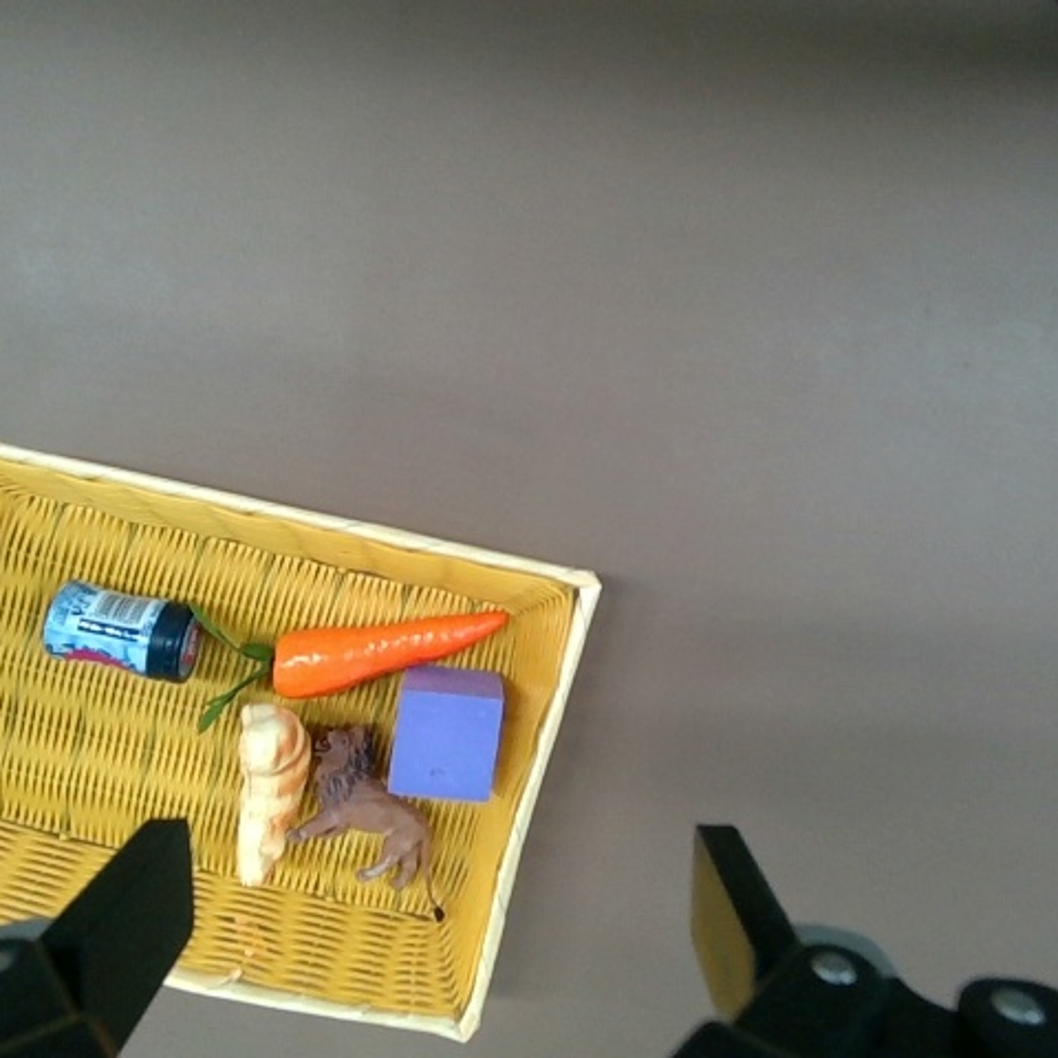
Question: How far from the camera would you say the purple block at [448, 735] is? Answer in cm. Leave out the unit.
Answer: 49

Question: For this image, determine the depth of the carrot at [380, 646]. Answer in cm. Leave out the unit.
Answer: 51

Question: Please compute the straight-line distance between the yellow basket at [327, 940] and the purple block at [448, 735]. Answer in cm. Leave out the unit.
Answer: 17

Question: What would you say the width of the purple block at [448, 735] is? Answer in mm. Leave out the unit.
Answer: 60

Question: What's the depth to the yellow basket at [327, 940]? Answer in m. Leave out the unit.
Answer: 0.54

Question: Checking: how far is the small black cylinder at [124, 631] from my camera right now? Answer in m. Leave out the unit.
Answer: 0.49

